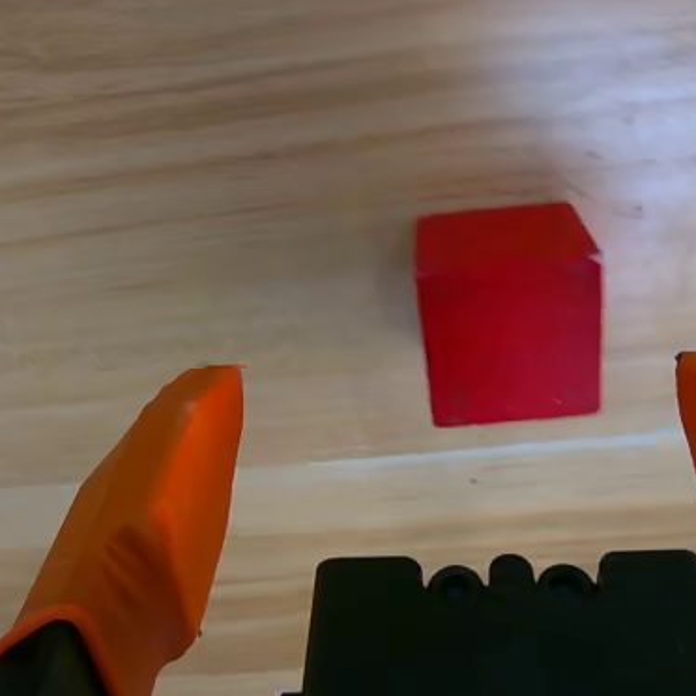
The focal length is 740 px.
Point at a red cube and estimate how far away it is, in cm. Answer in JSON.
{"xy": [511, 277], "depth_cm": 15.3}
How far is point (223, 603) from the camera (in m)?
0.256
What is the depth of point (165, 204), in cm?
19.2
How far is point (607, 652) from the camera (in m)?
0.070
